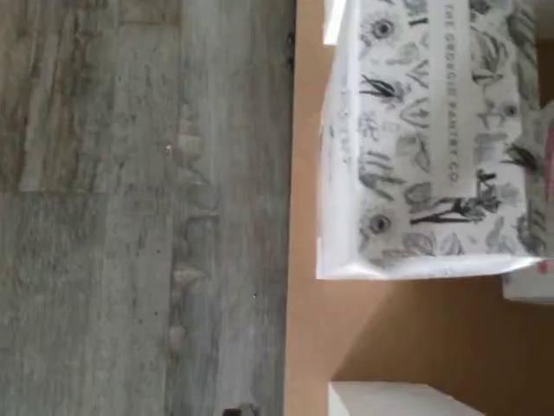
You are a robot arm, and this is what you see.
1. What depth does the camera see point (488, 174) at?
Roughly 175 mm from the viewpoint.
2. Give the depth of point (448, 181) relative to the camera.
Depth: 176 mm.
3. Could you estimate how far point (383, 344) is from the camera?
Depth: 349 mm.
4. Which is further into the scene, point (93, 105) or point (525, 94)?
My answer is point (93, 105).
